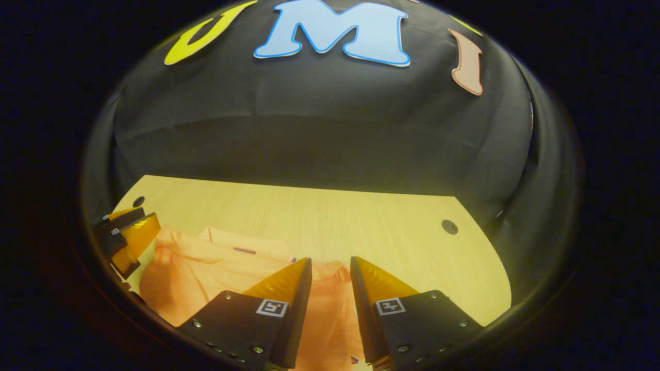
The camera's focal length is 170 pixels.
From where the picture was taken, the point at <435, 203> is about 40.3 centimeters away.
The estimated depth of the point at <384, 291> from the camera is 8.2 centimeters.
A straight line from the shirt at <206, 278> to the point at <384, 204> would be 39.9 centimeters long.
The shirt at <206, 278> appears at a camera distance of 15.3 centimeters.
The photo places the point at <278, 118> at a depth of 31.8 centimeters.
